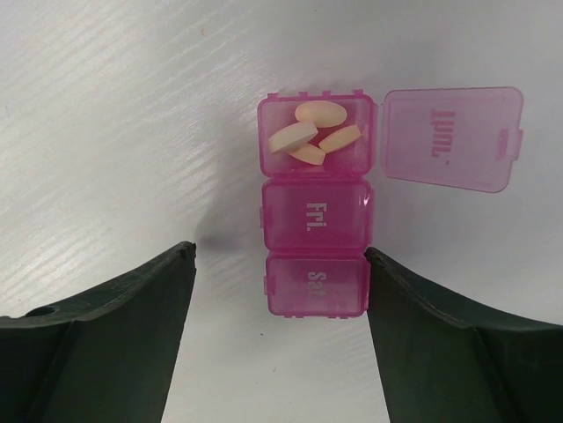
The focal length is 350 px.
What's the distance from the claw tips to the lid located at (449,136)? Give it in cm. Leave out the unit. 8.2
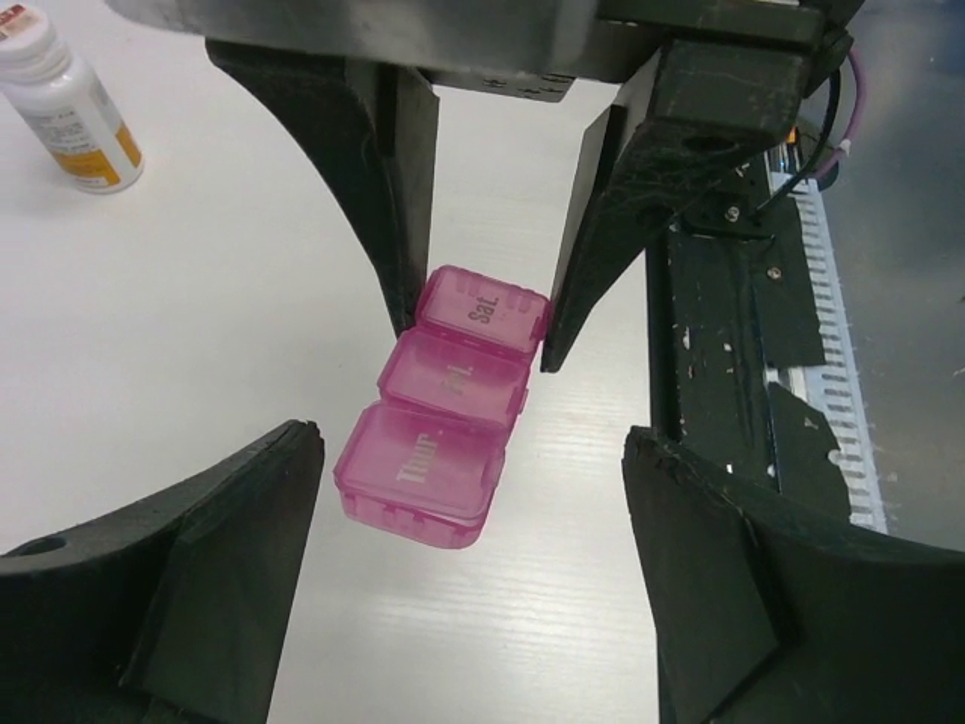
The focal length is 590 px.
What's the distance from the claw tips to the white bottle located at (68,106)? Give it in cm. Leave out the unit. 35.5
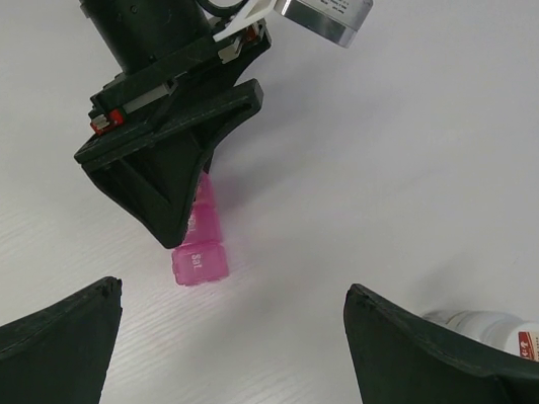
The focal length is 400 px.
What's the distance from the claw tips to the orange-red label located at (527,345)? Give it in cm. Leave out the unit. 17.9
